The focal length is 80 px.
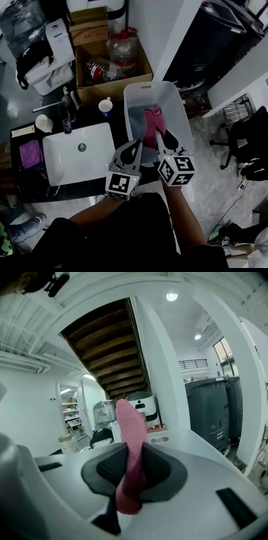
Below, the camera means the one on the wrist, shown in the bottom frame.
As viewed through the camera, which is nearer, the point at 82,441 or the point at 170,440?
the point at 170,440

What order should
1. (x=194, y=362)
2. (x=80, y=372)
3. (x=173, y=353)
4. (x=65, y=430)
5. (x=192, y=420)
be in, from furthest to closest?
(x=194, y=362) > (x=80, y=372) > (x=65, y=430) > (x=192, y=420) > (x=173, y=353)

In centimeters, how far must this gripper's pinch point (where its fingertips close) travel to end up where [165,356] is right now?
65.1

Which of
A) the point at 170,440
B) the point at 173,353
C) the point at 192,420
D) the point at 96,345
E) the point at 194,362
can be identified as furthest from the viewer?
the point at 194,362

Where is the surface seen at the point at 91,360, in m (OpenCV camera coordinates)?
(-0.985, -1.044, 1.564)

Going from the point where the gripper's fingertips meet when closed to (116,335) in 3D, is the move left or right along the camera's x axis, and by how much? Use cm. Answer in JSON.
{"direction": "left", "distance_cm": 33.6}

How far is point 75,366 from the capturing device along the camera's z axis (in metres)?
1.871

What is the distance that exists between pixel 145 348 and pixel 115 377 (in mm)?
1018

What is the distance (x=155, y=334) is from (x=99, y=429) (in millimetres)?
1707

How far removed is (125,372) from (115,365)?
1.038 ft

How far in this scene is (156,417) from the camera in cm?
128.4

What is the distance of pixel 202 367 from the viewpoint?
4459mm

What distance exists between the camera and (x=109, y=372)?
5.898 feet

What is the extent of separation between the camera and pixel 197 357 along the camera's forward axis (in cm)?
441.1

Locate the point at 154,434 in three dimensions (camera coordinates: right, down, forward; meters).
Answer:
(0.089, 0.128, 0.336)

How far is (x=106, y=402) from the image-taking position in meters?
1.520

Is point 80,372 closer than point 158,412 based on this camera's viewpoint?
No

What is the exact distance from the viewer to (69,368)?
1874mm

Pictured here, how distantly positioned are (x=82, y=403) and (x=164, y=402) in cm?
244.8

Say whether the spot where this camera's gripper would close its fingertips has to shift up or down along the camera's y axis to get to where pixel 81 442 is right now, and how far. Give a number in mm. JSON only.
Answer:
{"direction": "down", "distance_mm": 1147}

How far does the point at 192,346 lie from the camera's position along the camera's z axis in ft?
13.836

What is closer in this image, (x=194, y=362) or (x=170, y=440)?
(x=170, y=440)

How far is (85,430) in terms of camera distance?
8.942 feet

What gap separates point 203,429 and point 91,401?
152.28 inches

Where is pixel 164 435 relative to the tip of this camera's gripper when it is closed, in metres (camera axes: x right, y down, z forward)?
(0.139, 0.080, 0.219)

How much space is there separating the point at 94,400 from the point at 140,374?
276.4 cm

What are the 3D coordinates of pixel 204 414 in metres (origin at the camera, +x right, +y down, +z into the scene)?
(0.707, 0.091, 0.625)
